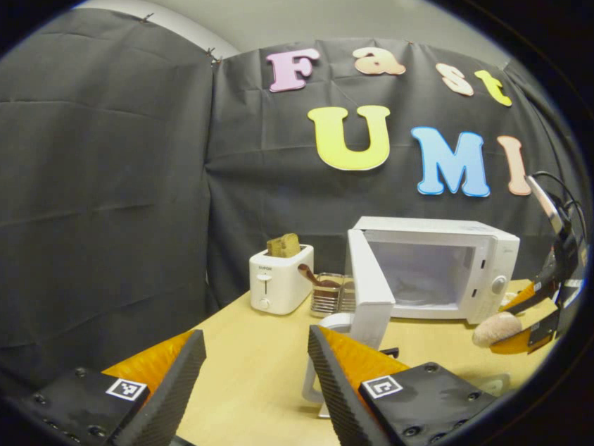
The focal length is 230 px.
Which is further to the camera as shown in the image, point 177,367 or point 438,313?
point 438,313

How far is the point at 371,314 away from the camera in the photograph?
0.521ft

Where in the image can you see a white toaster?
(280, 280)

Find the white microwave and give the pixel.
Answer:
(441,269)

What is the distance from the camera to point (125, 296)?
0.566 metres

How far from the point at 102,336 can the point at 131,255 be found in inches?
14.17

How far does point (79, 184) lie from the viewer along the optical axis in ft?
1.364

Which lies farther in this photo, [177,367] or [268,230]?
[268,230]

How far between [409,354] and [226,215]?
91.7 cm

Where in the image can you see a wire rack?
[329, 294]

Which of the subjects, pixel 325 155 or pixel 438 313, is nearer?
pixel 438 313

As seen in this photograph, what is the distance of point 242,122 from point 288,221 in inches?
22.62

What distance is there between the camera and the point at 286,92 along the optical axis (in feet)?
2.968

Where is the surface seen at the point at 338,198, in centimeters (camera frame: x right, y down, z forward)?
(17.8, -11.7, 93.0)

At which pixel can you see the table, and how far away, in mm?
(255, 368), 349 mm

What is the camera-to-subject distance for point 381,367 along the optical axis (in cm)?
8.6

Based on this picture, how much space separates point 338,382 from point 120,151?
2.758ft

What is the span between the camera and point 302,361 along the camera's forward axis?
38.2 centimetres

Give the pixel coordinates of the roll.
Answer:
(496,327)

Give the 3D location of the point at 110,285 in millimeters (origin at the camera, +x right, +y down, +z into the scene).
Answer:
(-595, 232, 518)

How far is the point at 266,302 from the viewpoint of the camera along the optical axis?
57.3 centimetres

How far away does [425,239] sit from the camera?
45.8 cm
